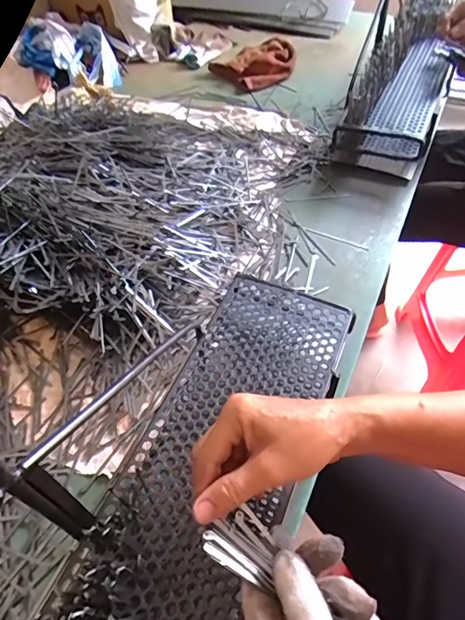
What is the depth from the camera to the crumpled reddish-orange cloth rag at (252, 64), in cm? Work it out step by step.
Edges: (214, 73), (292, 44)
True size across the view ≈ 19.6 cm
Size in the image = √((292 − 214)² + (73 − 44)²) = 83 px
Focal length ≈ 430 px
Depth = focal length × true size ÷ size in the image = 430 × 19.6 ÷ 83 = 101.5 cm
